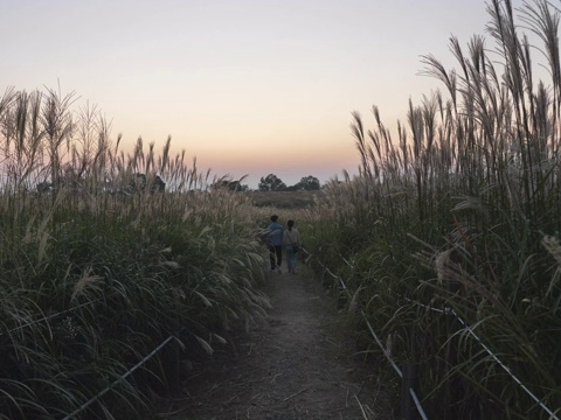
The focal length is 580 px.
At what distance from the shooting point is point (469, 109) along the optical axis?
3819 millimetres

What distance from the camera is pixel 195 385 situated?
4977 mm

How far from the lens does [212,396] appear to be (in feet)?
15.6

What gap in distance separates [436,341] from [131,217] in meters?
3.46

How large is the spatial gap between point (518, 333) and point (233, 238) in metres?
5.90

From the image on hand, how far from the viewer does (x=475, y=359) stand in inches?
126

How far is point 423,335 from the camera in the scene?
12.3 feet

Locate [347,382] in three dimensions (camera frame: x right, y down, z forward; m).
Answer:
(0.57, 1.47, 4.97)

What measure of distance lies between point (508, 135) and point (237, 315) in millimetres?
3533

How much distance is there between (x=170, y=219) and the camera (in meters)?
6.24

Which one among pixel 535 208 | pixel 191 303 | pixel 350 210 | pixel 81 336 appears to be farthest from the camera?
pixel 350 210

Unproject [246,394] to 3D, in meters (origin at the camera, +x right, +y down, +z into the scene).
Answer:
(-0.29, 1.53, 4.76)

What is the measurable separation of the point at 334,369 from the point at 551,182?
9.40 feet

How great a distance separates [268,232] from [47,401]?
11.0 m

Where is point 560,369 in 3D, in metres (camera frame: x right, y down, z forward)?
(1.10, 0.63, 2.34)

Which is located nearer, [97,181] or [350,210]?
[97,181]

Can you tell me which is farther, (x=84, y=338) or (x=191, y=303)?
(x=191, y=303)

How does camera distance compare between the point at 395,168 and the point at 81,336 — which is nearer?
the point at 81,336

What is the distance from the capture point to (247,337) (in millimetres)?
6473

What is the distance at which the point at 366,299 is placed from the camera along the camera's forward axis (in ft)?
17.4

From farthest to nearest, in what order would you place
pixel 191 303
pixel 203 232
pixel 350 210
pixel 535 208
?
pixel 350 210 > pixel 203 232 > pixel 191 303 > pixel 535 208

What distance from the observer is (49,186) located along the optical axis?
5078 mm

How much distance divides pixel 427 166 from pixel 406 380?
6.99 ft
